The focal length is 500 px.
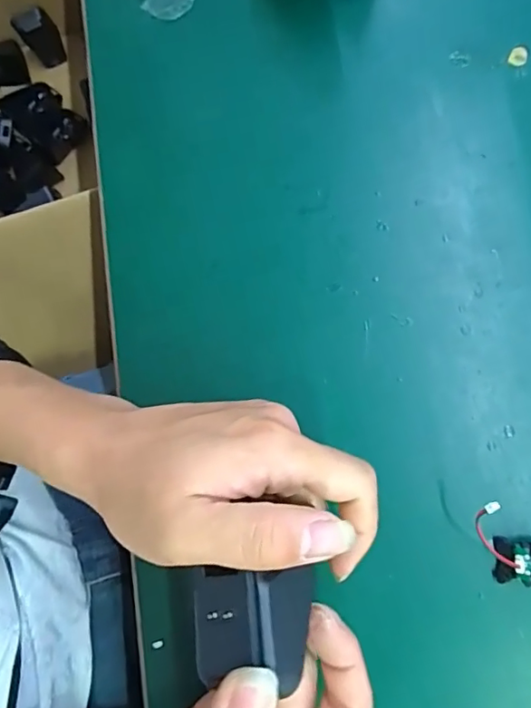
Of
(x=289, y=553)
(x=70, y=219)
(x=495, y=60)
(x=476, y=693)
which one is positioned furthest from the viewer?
(x=70, y=219)

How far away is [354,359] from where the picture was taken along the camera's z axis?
0.27 metres

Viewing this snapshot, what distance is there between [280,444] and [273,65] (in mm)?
243

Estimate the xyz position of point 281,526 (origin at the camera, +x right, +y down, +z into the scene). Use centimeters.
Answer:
(0.7, 5.9, 18.1)

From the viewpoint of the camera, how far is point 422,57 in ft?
0.94

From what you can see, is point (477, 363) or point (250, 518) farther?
point (477, 363)

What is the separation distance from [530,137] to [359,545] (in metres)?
0.24

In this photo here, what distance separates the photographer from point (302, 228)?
0.923 ft

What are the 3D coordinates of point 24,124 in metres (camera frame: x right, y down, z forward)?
(-0.291, -0.287, 0.636)

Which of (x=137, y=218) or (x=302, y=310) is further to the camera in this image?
(x=137, y=218)

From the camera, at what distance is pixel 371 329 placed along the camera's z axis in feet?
0.89

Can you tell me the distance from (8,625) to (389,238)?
12.34 inches

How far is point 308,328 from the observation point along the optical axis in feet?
0.90

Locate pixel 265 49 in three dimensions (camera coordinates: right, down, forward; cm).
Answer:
(0.2, -19.5, 30.8)

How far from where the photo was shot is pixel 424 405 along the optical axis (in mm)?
264

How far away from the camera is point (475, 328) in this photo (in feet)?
0.87

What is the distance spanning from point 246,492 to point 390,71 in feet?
0.84

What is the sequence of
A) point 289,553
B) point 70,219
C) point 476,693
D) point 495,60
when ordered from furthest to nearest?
point 70,219
point 495,60
point 476,693
point 289,553

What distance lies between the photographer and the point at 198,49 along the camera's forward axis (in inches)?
12.34

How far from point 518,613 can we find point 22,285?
0.43m

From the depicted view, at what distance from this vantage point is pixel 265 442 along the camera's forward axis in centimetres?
19.9

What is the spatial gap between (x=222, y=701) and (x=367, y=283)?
197 mm

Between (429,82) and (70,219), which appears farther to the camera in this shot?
(70,219)
